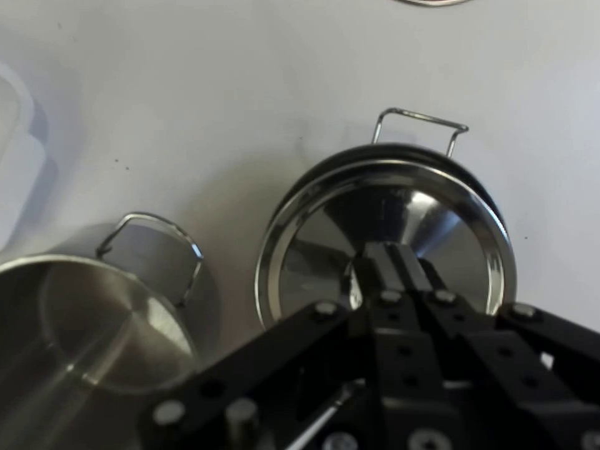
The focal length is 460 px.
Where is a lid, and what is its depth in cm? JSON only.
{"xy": [388, 192], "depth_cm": 17.8}
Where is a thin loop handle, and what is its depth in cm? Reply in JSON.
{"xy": [460, 129], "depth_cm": 21.0}
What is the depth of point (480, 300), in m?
0.186
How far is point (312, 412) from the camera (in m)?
0.117
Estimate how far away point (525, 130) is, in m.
0.211
